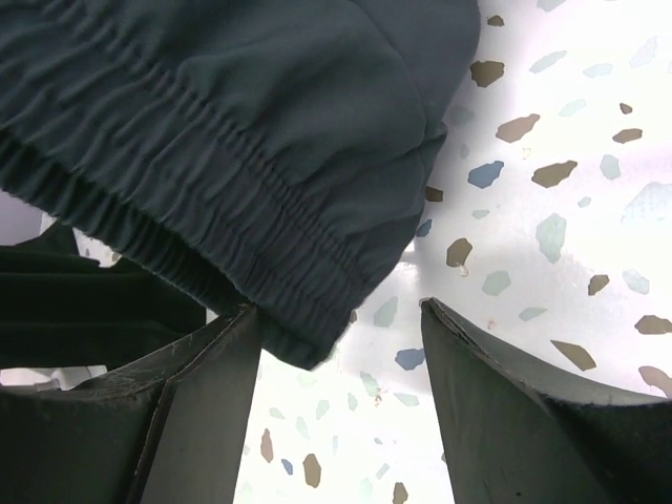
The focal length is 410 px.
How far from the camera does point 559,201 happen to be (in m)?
0.186

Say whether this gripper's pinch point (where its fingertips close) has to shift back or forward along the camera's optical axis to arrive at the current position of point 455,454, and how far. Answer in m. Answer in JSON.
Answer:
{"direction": "back", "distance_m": 0.043}

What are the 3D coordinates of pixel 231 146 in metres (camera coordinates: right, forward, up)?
(-0.034, 0.123, 0.033)

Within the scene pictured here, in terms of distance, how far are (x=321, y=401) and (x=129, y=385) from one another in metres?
0.193

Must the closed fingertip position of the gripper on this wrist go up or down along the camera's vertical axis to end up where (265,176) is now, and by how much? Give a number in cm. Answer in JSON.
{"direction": "up", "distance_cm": 4.4}

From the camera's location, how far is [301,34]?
0.124 meters

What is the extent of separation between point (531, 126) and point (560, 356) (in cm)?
10.9

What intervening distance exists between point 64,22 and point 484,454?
0.137 meters

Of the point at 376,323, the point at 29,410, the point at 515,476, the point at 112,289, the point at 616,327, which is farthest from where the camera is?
the point at 112,289

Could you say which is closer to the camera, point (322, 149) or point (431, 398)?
point (322, 149)

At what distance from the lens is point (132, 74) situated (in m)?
0.108

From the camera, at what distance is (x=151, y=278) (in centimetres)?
29.2

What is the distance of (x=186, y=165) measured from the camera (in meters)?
0.116

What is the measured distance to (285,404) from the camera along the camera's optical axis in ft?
0.883

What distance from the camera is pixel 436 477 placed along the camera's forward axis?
0.659 ft

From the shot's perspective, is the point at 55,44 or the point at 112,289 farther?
the point at 112,289

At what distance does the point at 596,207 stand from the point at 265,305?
0.478ft

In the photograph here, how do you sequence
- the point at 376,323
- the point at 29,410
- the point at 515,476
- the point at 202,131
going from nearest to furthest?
1. the point at 29,410
2. the point at 515,476
3. the point at 202,131
4. the point at 376,323

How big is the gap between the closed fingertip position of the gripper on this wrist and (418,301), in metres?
0.084

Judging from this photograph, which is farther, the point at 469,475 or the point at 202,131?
the point at 202,131

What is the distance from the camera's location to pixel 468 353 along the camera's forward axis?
0.094 metres

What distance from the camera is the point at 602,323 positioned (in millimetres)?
169

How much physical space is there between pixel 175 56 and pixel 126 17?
0.014 meters

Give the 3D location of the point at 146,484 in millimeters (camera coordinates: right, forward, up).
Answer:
(-33, 67, -37)

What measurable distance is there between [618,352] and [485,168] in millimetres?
103

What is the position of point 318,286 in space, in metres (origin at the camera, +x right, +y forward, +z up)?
(-0.009, 0.152, -0.010)

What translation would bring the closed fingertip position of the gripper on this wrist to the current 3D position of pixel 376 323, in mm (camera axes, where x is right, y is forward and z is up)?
(20, 87, -19)
